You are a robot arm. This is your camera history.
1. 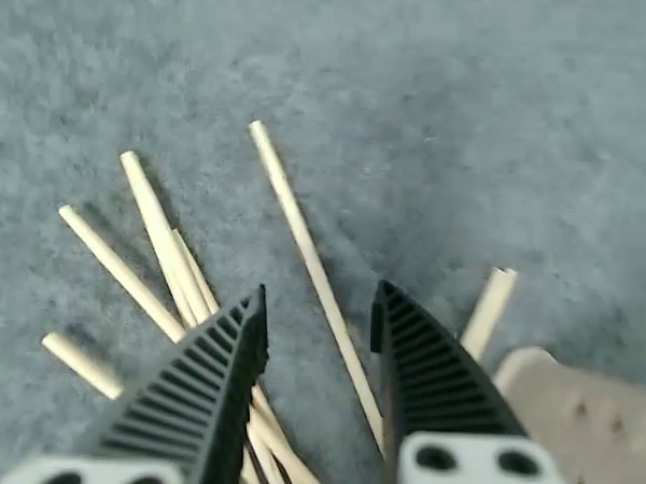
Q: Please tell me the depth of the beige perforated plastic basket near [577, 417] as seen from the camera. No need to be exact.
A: ~20 centimetres.
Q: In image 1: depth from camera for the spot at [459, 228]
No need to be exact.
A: ~23 centimetres.
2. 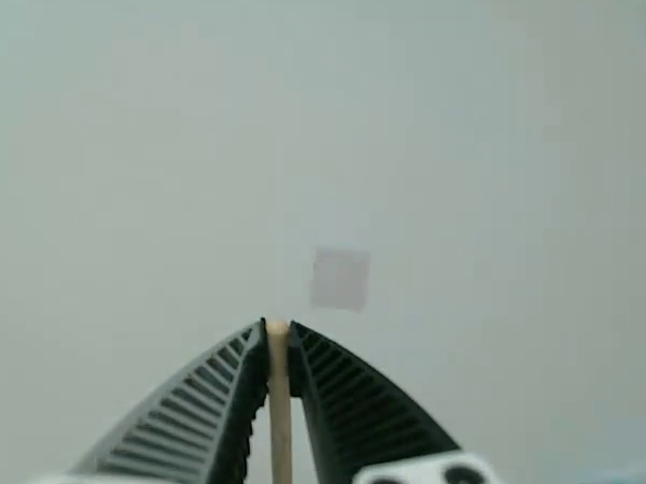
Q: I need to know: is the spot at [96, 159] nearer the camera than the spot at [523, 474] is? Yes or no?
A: Yes.
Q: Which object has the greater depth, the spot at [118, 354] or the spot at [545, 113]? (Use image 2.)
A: The spot at [545, 113].
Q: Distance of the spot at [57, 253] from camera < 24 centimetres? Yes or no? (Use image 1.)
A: Yes.
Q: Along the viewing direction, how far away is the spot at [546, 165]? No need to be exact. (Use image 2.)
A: ~47 centimetres.
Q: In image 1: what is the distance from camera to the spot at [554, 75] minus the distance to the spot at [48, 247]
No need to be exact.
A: ~7 centimetres.
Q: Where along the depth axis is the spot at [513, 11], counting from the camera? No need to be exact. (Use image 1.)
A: ~25 centimetres.
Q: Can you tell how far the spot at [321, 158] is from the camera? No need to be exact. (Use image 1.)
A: ~21 centimetres.
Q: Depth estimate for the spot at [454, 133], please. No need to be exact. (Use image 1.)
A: ~23 centimetres.
